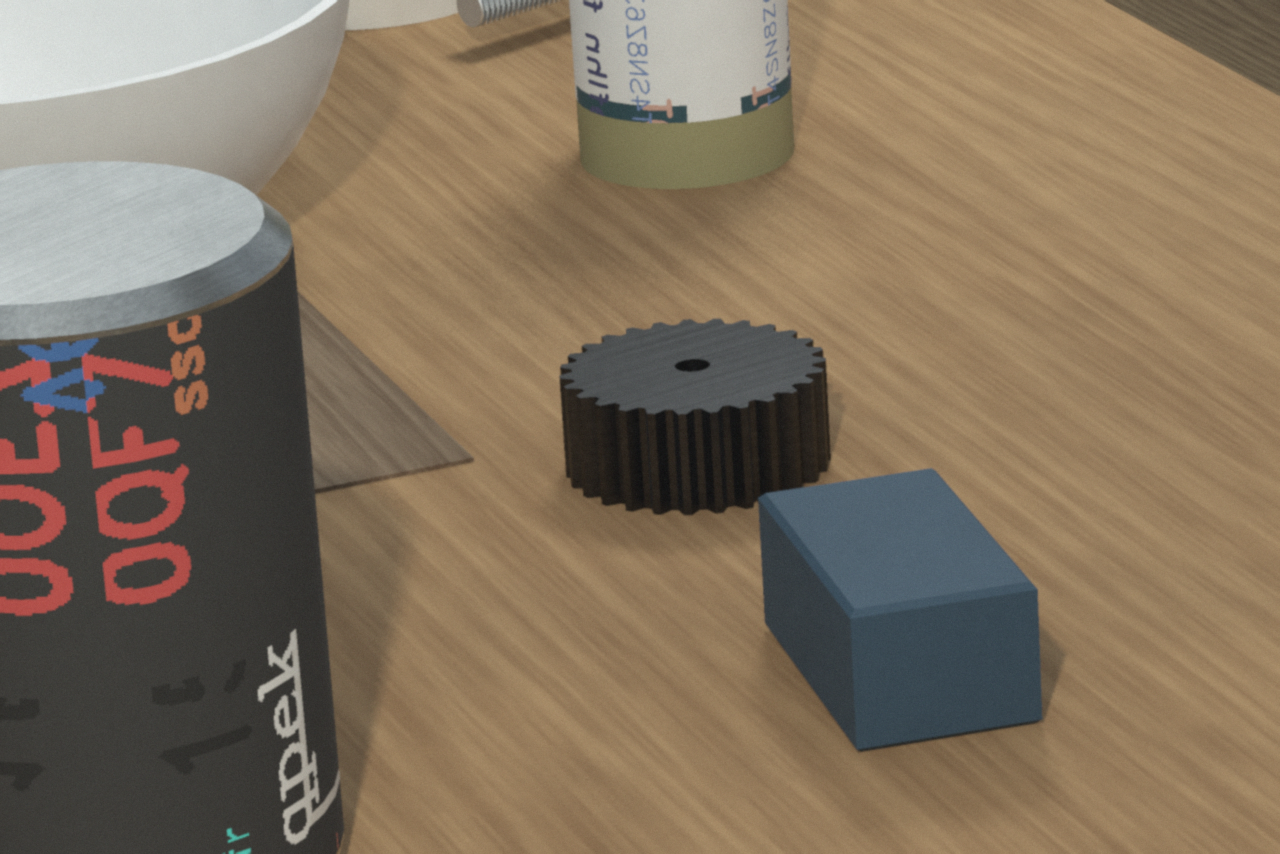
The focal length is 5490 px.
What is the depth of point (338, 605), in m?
0.984
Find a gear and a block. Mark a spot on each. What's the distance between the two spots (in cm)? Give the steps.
Gear: at (694, 416), depth ~ 100.9 cm
Block: at (900, 609), depth ~ 90.4 cm
Offset in the image plane ~ 4.6 cm
Depth offset = 100.9 - 90.4 = 10.5 cm
Total distance = sqrt(offset in the image plane**2 + depth offset**2) = sqrt(4.6**2 + 10.5**2) = 11.5 cm
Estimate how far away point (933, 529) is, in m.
0.933
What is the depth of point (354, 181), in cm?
120.4
